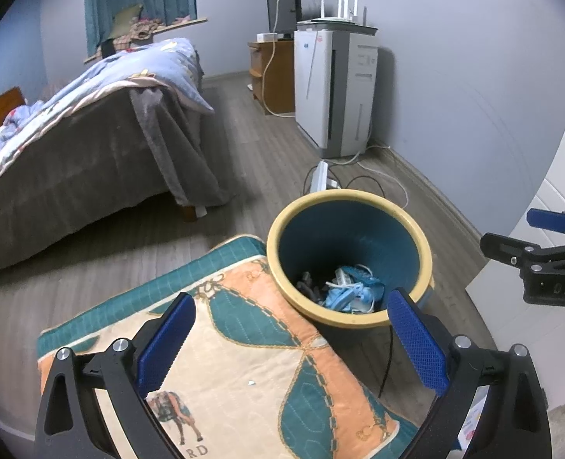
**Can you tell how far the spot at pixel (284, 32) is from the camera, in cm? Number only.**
106.9

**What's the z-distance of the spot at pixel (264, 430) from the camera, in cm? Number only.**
20.4

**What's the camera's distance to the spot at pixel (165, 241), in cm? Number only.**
72.4

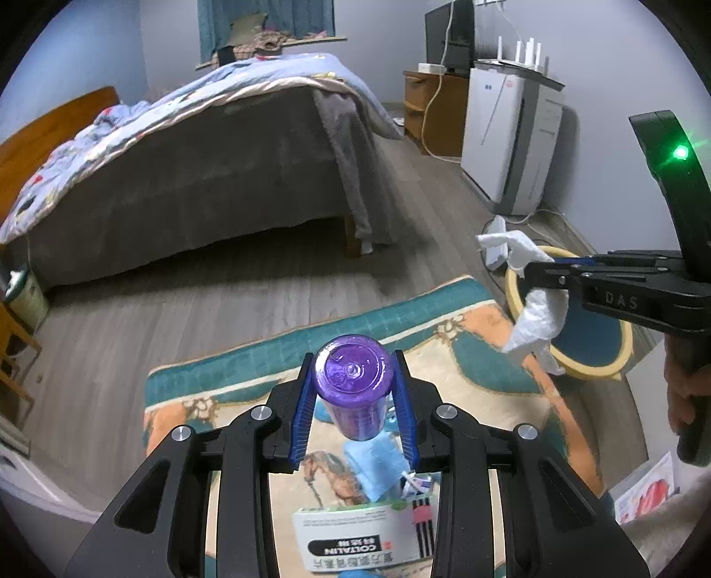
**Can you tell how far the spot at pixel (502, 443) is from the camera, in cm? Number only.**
6.3

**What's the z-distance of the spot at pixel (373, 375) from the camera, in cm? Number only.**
10.0

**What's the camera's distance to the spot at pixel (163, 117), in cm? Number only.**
46.4

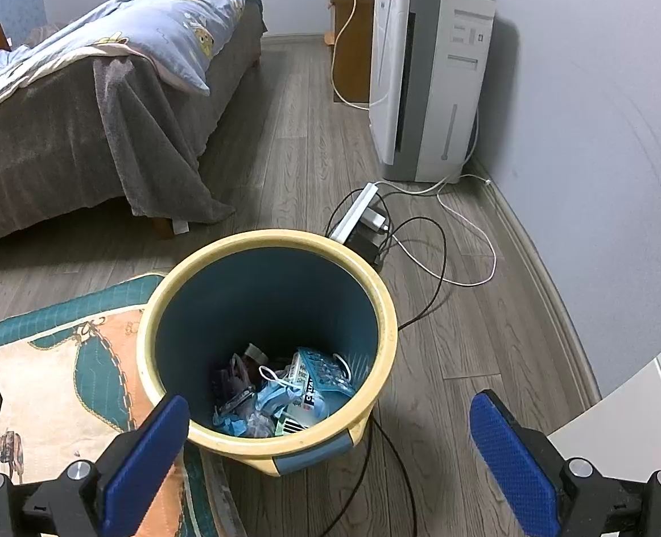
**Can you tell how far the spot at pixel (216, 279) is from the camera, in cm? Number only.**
40.5

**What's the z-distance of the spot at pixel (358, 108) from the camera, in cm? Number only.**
137.4

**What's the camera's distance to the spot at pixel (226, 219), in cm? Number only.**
85.5

